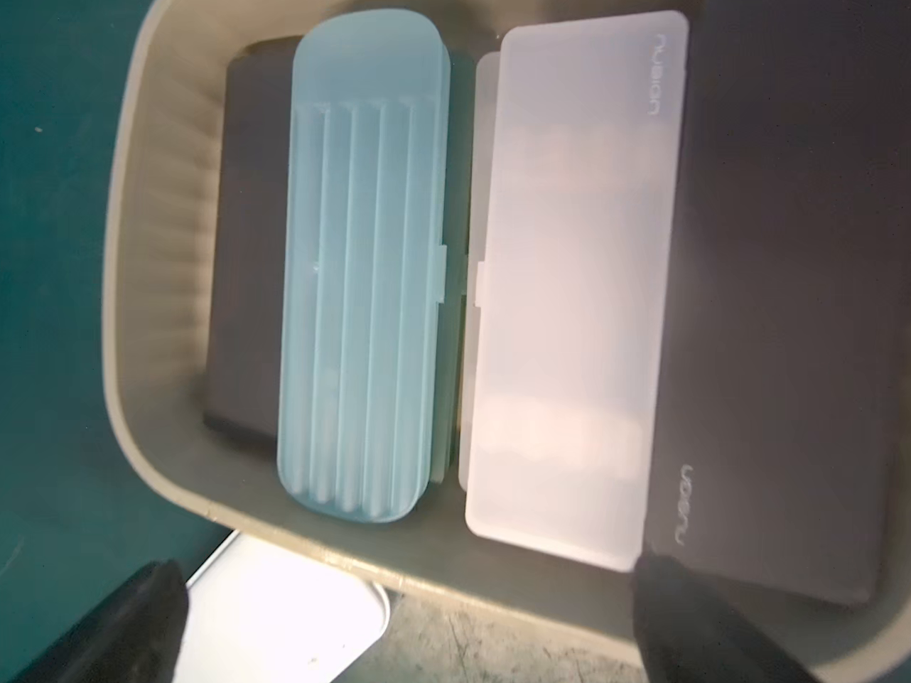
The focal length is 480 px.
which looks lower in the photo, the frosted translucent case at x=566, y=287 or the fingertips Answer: The fingertips are lower in the photo.
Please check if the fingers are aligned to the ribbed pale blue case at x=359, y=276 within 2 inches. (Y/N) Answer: Y
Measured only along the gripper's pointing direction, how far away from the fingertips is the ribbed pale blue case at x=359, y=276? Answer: 6.1 inches along the approach axis.
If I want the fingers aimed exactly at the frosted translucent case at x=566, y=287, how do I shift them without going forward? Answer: 2.9 inches to the right and 0.4 inches up to line up with the frosted translucent case at x=566, y=287.
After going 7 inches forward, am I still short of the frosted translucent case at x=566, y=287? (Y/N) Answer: N
